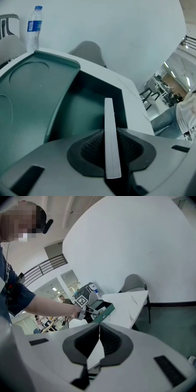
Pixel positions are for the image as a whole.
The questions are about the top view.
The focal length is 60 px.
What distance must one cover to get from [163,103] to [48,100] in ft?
14.165

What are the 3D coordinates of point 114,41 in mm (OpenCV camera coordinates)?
(199, -754, 664)

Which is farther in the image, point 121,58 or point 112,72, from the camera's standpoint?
point 121,58

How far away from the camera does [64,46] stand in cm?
72.6

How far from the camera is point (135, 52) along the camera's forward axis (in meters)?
0.737

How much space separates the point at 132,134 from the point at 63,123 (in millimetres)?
137

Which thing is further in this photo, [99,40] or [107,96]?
[99,40]

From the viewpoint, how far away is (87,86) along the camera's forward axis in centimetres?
19.9

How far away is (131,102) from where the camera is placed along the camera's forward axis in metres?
0.267

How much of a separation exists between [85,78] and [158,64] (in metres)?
1.453

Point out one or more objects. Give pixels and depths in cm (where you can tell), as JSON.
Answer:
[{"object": "flat green panel", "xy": [21, 98]}, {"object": "remote control", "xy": [109, 128], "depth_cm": 9.7}]

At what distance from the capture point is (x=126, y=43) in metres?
0.660

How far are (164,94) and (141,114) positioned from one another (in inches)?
189.39

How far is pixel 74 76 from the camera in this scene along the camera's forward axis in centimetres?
13.4

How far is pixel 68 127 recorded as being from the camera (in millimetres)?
135

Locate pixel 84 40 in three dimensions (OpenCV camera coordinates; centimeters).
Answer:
(-20.5, -74.6, 67.8)

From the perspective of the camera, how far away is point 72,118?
0.489 ft
